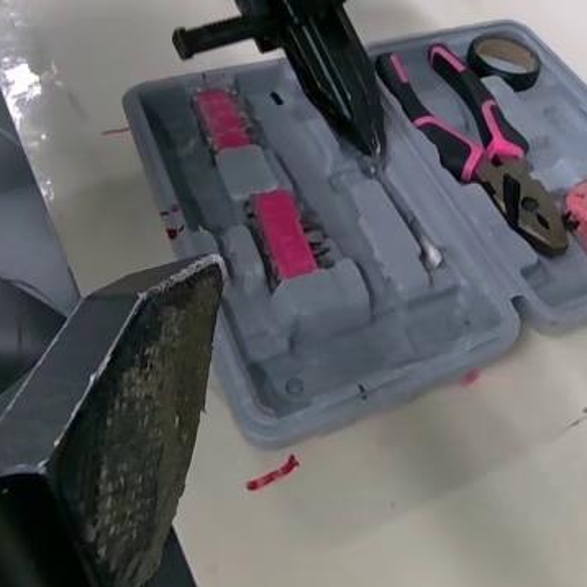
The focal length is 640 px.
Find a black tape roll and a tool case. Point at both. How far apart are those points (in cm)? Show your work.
Black tape roll: pixel (522, 64), depth ≈ 37.1 cm
Tool case: pixel (423, 292), depth ≈ 26.9 cm
Offset in the image plane ≈ 14.0 cm
Depth offset = 37.1 − 26.9 = 10.2 cm
Total distance = √(offset in the image plane² + depth offset²) = √(14.0² + 10.2²) = 17.3 cm
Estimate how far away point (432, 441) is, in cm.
23.9
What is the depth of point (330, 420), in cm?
22.5
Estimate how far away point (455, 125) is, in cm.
33.7
